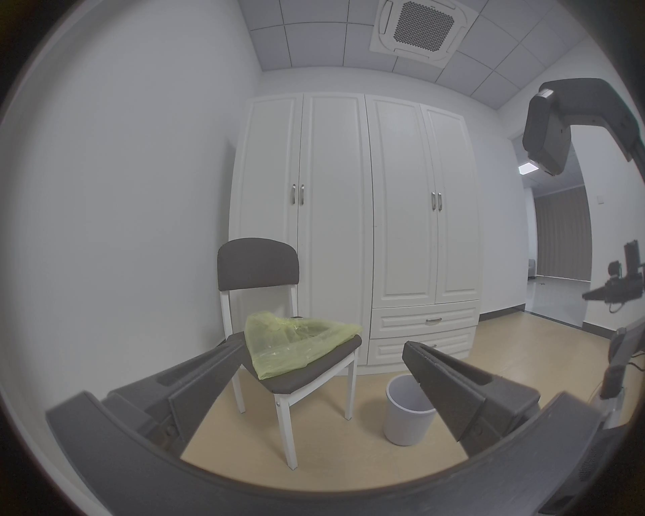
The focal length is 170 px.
> Is point 392,316 less than 40 cm away from where the picture was taken? (yes/no)
no
> Taking depth into account, what's the distance between point 286,105 and point 392,316? Answer in cm. Roughly is fine. Leave out the unit.
144
> Find the distance between point 323,104 and the camera. Answer in cm. Roughly is fine. Leave out the unit.
87
